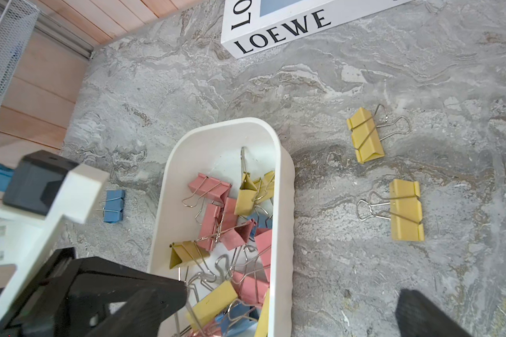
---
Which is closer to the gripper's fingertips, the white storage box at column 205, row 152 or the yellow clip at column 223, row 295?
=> yellow clip
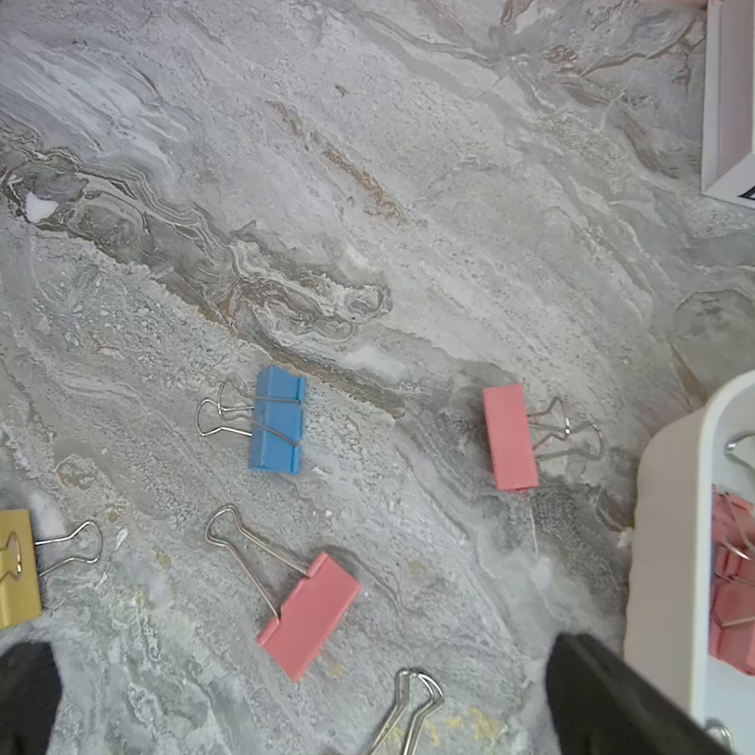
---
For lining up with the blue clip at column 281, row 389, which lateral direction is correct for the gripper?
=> left
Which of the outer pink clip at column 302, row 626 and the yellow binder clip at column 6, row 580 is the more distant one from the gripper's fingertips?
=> yellow binder clip
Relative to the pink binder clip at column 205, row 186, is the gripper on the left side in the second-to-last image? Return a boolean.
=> False
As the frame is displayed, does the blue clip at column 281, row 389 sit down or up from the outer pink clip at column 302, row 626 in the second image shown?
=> up
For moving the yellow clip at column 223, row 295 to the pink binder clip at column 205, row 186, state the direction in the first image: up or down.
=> up
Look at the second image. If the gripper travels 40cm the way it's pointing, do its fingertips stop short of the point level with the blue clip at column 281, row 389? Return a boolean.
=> False
